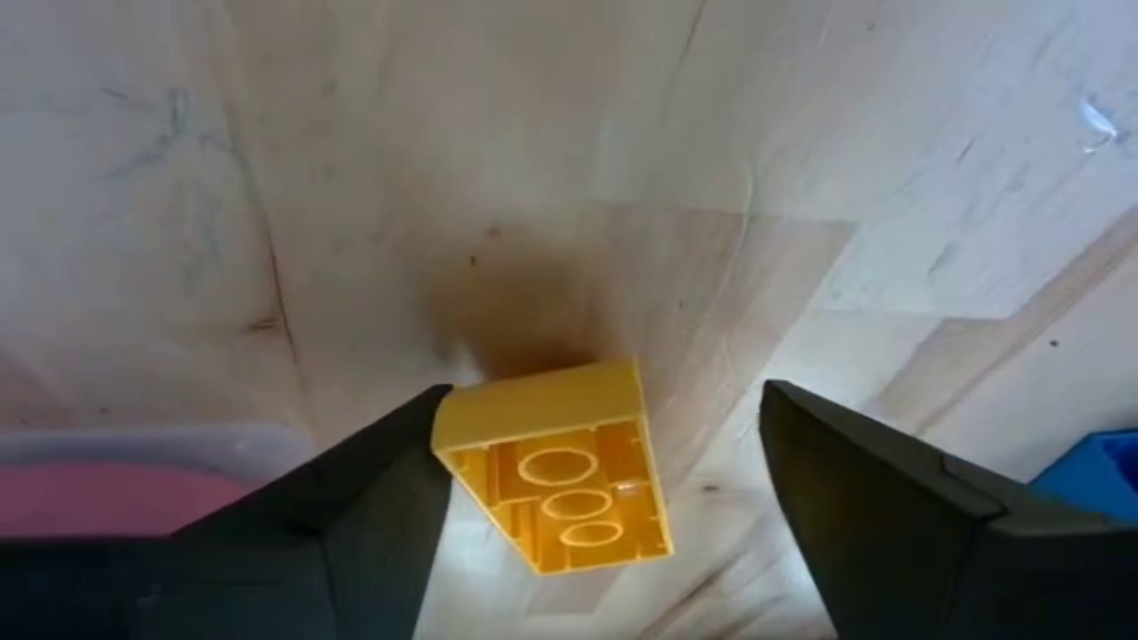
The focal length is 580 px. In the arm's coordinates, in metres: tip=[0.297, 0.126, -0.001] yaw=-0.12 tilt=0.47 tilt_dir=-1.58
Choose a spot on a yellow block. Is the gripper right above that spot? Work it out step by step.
Yellow block: pixel (555, 466)
Spot straight below the gripper: (622, 416)
Gap right in the picture: about -0.013 m
Gap up in the picture: about 0.001 m
Picture right, in the arm's axes = (cos(yaw), sin(yaw)) = (cos(-0.12), sin(-0.12)) = (0.993, -0.120)
Picture up, in the arm's axes = (-sin(yaw), cos(yaw)) = (0.120, 0.993)
Move = gap right * picture right + gap up * picture up = -0.013 * (0.993, -0.120) + 0.001 * (0.120, 0.993) = (-0.013, 0.003) m
Goal = tip + move = (0.297, 0.126) + (-0.013, 0.003) = (0.284, 0.129) m
Distance to move = sqrt((-0.013)^2 + 0.003^2) = 0.013 m
Lined up (within 0.02 m)? 0.013 < 0.02, so yes
